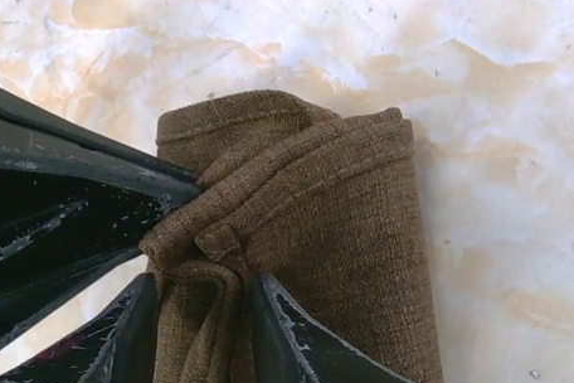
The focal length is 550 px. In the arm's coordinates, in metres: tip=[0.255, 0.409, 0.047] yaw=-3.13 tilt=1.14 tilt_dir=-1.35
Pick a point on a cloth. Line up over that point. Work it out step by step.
Cloth: at (302, 213)
Spot straight below the gripper: (205, 286)
Offset right in the picture ≈ 0.027 m
Offset up in the picture ≈ 0.019 m
Picture right, in the arm's axes = (cos(yaw), sin(yaw)) = (cos(-3.13), sin(-3.13)) = (-1.000, -0.012)
Picture up, in the arm's axes = (-sin(yaw), cos(yaw)) = (0.012, -1.000)
Move = offset right × picture right + offset up × picture up = 0.027 × (-1.000, -0.012) + 0.019 × (0.012, -1.000) = (-0.027, -0.019) m
New position = tip + move = (0.255, 0.409) + (-0.027, -0.019) = (0.228, 0.390) m
Distance to move = √((-0.027)² + (-0.019)²) = 0.033 m
Lined up before moving (within 0.02 m)? 0.033 ≥ 0.02, so no
